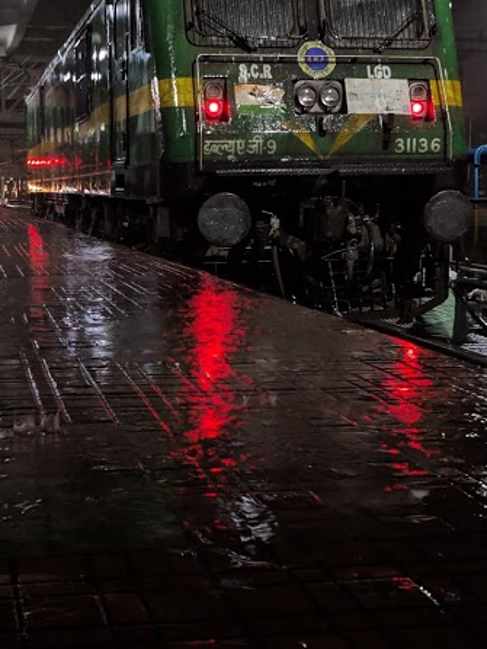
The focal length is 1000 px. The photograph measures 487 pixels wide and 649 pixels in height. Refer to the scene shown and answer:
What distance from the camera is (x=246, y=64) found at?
932 centimetres

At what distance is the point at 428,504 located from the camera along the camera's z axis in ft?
10.3

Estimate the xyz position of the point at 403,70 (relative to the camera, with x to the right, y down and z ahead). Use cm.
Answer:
(154, -245, 977)

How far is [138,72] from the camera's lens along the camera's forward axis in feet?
33.1

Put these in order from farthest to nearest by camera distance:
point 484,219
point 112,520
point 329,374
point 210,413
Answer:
point 484,219, point 329,374, point 210,413, point 112,520

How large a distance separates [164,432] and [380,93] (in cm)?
657

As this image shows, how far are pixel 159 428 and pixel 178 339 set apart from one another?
1945mm

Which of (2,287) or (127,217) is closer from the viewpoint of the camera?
(2,287)

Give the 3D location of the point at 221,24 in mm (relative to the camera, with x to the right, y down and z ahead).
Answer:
(-204, -2829, 9401)

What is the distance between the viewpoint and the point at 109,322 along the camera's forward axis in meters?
6.46

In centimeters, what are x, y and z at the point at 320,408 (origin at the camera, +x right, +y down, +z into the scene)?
(32, 35, 428)

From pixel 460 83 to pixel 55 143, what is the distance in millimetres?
10675

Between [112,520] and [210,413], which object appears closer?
[112,520]

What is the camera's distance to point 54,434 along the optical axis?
12.5 feet

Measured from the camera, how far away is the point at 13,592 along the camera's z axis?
2.42m

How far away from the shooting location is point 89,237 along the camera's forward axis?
15.3 m

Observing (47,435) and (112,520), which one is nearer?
(112,520)

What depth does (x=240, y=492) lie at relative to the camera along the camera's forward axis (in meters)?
3.20

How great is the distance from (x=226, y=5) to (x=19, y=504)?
7.39m

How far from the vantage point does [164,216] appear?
9.69 meters

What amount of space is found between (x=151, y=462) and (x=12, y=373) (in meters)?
1.61

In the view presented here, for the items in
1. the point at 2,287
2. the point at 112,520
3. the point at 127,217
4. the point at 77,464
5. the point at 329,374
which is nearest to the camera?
the point at 112,520

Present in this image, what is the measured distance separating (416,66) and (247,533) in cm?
780
